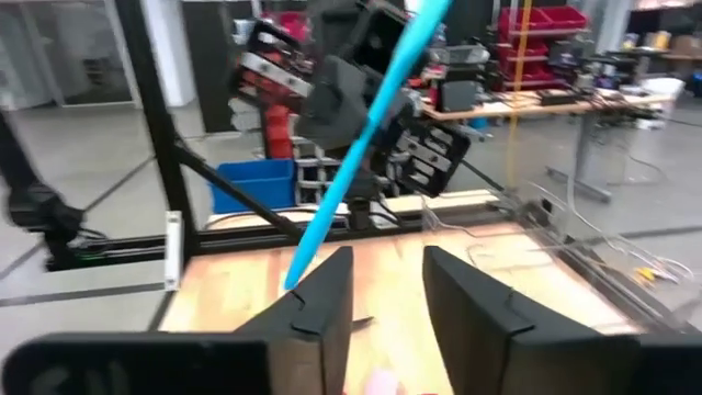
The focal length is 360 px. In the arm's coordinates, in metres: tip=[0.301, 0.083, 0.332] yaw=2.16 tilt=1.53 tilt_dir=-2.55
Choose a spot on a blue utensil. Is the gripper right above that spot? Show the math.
Blue utensil: pixel (418, 32)
Where the gripper would land: below the image
Offset right in the image ≈ 0.031 m
Offset up in the image ≈ 0.114 m
Image right, in the arm's axes = (cos(yaw), sin(yaw)) = (cos(2.16), sin(2.16)) = (-0.556, 0.831)
Image up, in the arm's axes = (-sin(yaw), cos(yaw)) = (-0.831, -0.556)
Move = offset right × image right + offset up × image up = 0.031 × (-0.556, 0.831) + 0.114 × (-0.831, -0.556) = (-0.112, -0.038) m
Goal = tip + move = (0.301, 0.083) + (-0.112, -0.038) = (0.189, 0.045) m
Distance to move = √((-0.112)² + (-0.038)²) = 0.118 m
Lined up (within 0.02 m)? 0.118 ≥ 0.02, so no
